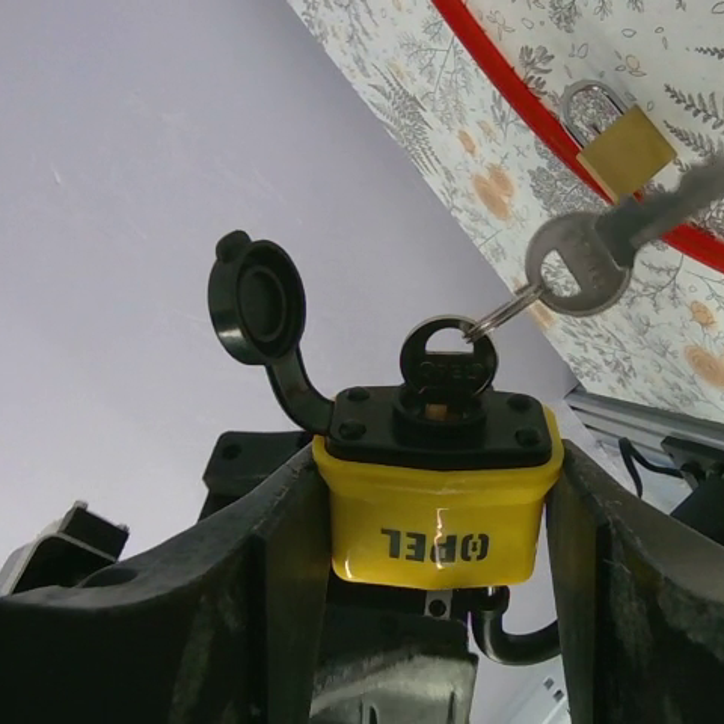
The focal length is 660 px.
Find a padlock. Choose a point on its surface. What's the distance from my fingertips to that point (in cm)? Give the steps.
Where the fingertips would meet: at (441, 449), depth: about 14.9 cm
Padlock: at (628, 151), depth: about 30.4 cm
Forward = object depth - fingertip depth = 30.4 - 14.9 = 15.5 cm
Right of the fingertips: about 8.6 cm
Down from the fingertips: about -12.0 cm
Straight-line distance = sqrt(forward^2 + right^2 + down^2) = sqrt(15.5^2 + 8.6^2 + (-12.0)^2) = 21.4 cm
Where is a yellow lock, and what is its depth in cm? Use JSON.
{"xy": [436, 528], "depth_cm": 12.7}
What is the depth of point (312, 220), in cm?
71.0
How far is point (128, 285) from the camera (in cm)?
67.3
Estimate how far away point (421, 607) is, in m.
0.218
